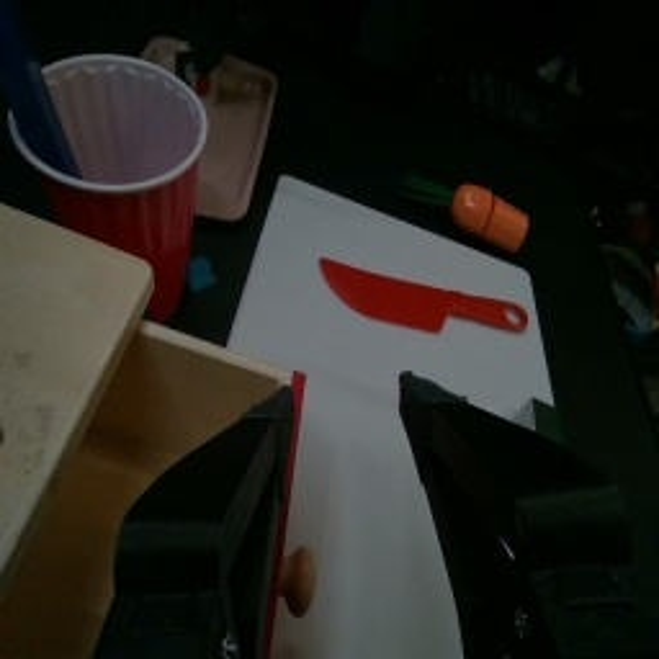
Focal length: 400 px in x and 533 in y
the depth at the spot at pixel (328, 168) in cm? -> 36.4 centimetres
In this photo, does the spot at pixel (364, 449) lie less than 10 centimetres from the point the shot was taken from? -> No
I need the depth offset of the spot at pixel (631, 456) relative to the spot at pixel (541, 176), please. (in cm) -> -16.8 centimetres
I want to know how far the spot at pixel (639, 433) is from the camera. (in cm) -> 29.9 centimetres
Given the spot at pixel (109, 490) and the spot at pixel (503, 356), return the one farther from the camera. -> The spot at pixel (503, 356)
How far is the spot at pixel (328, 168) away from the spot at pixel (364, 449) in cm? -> 20.9 centimetres
